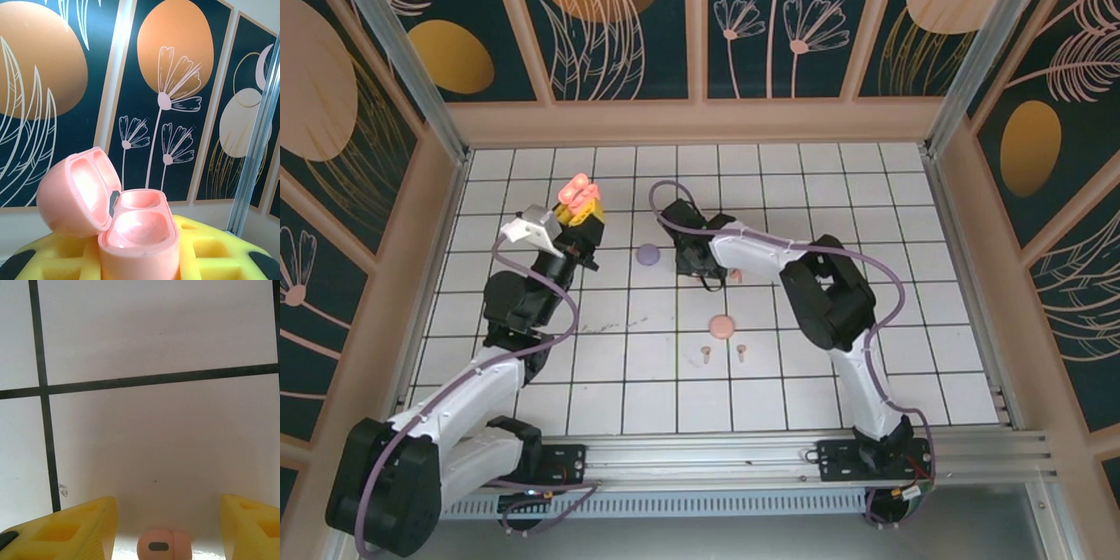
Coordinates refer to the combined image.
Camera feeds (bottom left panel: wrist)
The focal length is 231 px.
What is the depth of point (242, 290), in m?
0.09
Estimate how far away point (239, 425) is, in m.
0.09
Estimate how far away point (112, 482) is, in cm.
9.9
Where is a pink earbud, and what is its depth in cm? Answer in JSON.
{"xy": [164, 547], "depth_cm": 8.6}
